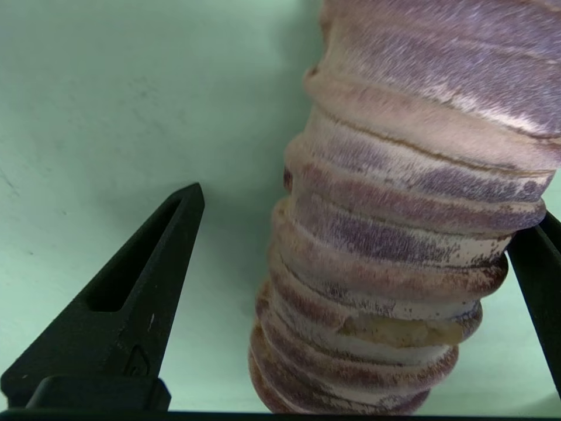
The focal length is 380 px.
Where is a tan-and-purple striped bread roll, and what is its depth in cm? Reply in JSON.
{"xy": [404, 233], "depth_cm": 8.5}
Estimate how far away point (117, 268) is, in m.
0.08
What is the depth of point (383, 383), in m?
0.10
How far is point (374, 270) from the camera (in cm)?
8.9
